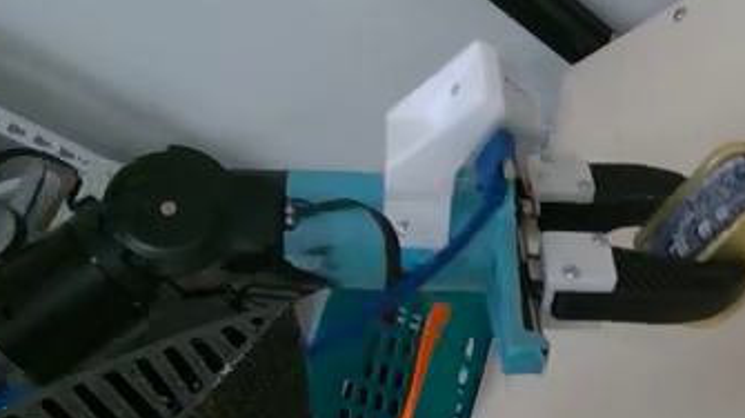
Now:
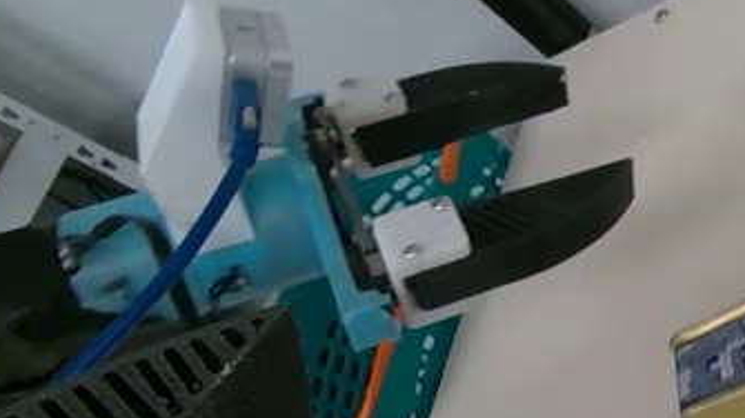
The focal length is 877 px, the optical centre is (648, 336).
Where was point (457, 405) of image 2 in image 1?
[497, 401]
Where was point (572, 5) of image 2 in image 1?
[593, 12]
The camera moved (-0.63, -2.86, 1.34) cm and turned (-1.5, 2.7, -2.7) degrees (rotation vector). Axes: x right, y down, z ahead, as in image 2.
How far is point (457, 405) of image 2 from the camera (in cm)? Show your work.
Same point in image 1: (497, 401)
Lens distortion: small
Corrected for the turn = (497, 401) rotated by (1.5, -2.7, 2.7) degrees = (452, 370)
Shift in y = 370 − 405 = -35 px
Pixels from centre = 370 − 336 = 34 px
Depth = (focal length × move down − pixels from centre × move ahead) ÷ shift = (877 × (-2.86) − 34 × 1.34) ÷ (-35) = (-2508.22 − 45.56) ÷ (-35) = -2553.78 ÷ (-35) = 73.0 cm
